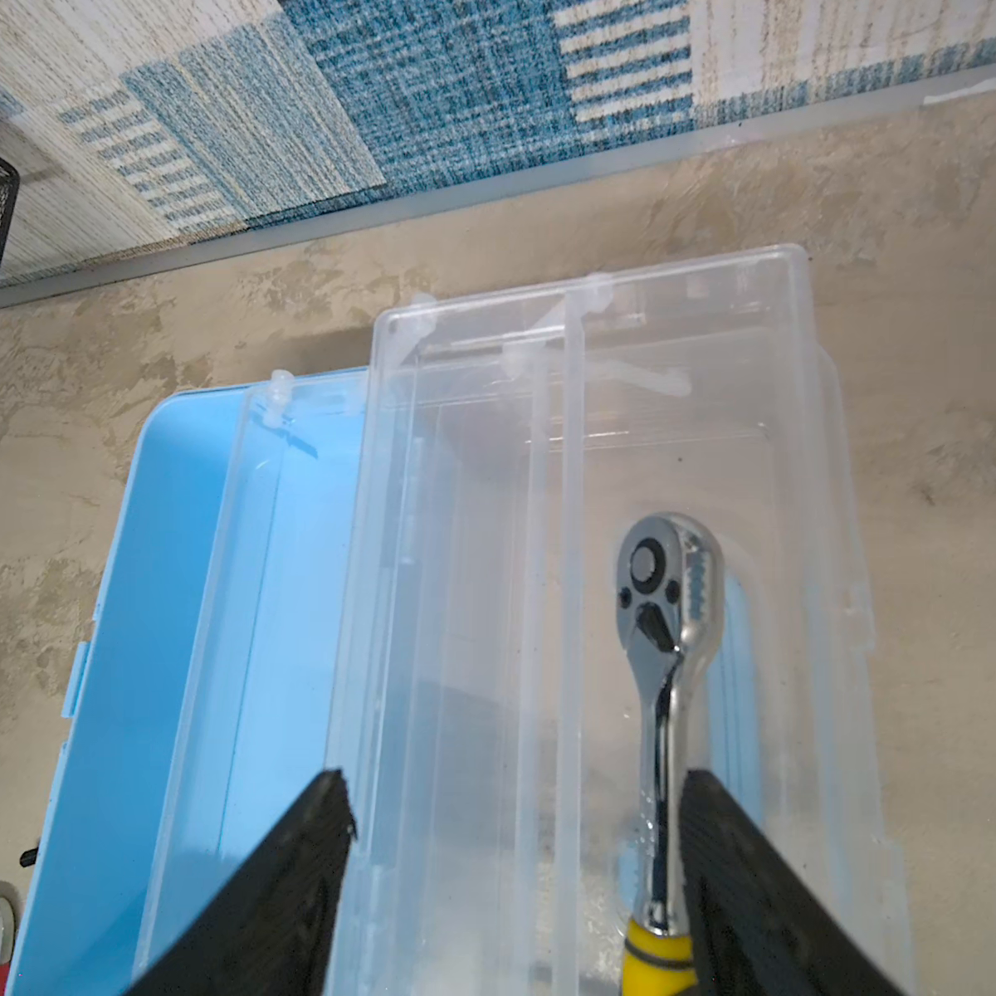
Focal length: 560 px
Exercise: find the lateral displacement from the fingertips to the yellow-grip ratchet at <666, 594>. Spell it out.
right by four centimetres
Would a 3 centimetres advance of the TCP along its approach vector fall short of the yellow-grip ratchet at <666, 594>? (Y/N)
Y
